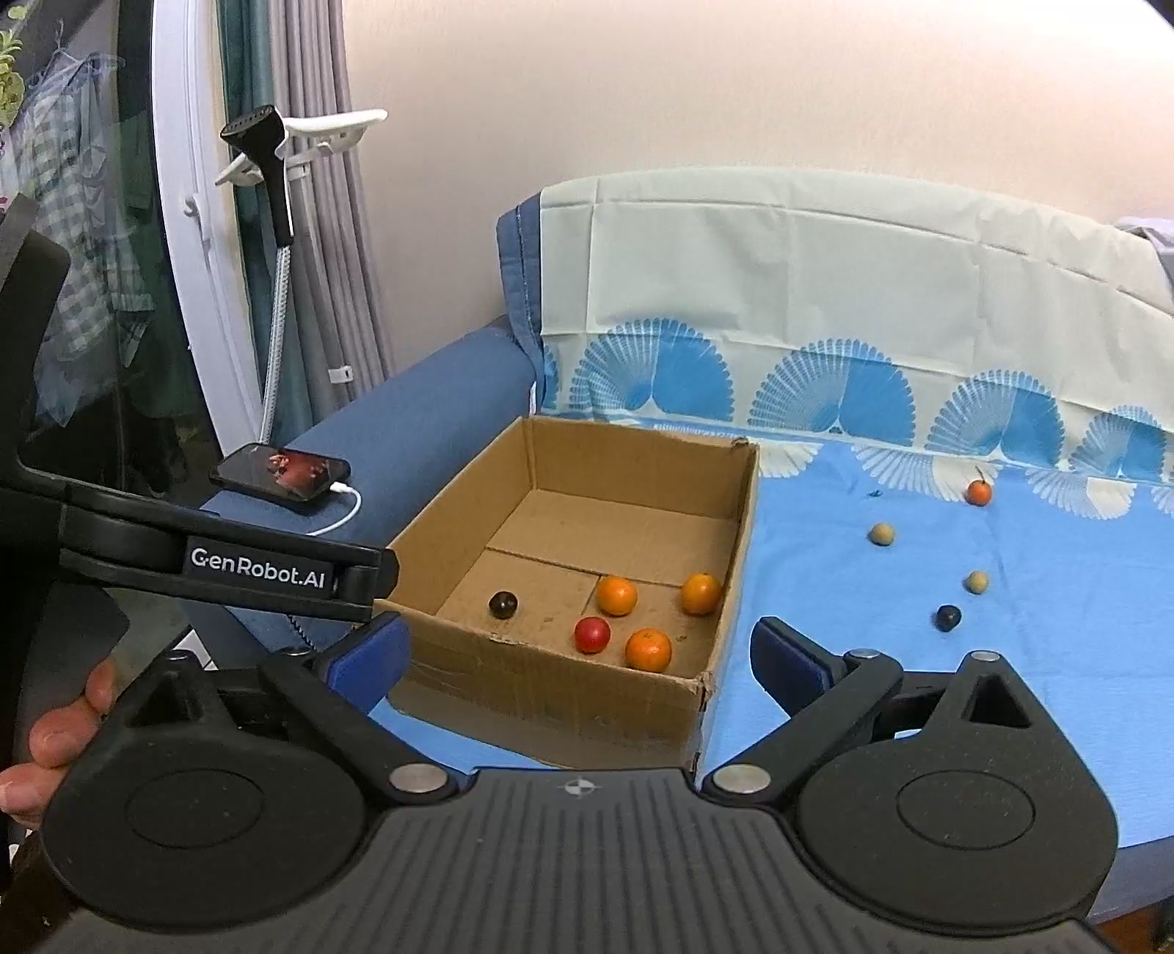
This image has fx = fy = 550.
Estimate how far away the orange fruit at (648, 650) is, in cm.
44.2
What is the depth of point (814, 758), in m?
0.061
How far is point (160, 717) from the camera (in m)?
0.068
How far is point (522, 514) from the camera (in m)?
0.652
